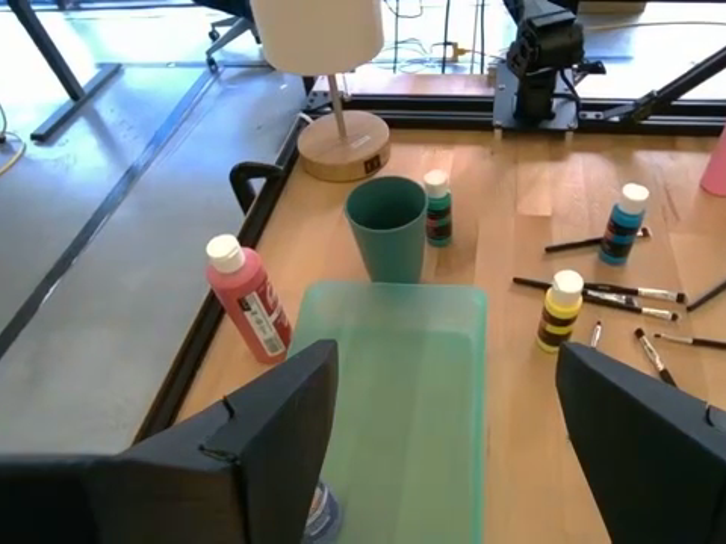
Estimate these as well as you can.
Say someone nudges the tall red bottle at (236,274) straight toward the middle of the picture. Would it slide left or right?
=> right
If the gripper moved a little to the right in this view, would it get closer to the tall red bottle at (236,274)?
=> no
